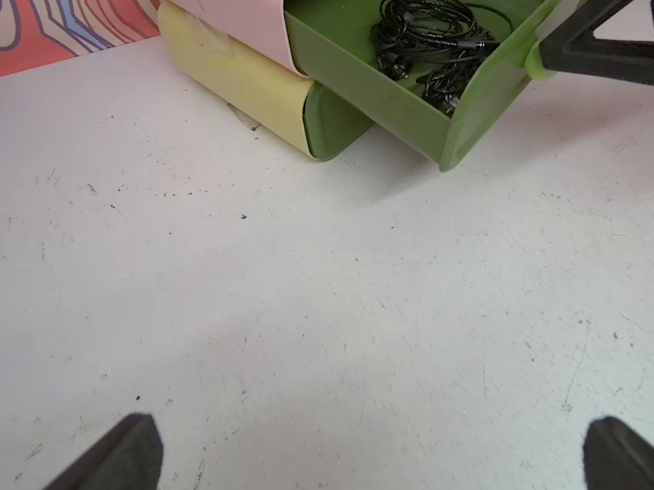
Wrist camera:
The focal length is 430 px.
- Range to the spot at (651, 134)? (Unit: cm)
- 32.2 cm
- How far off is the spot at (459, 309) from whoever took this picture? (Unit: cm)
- 26.7 cm
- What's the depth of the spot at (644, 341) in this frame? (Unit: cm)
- 23.9 cm
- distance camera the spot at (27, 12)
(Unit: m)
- 0.474 m
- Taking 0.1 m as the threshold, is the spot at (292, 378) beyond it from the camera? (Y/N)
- Y
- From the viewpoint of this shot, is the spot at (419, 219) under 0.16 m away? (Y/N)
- N
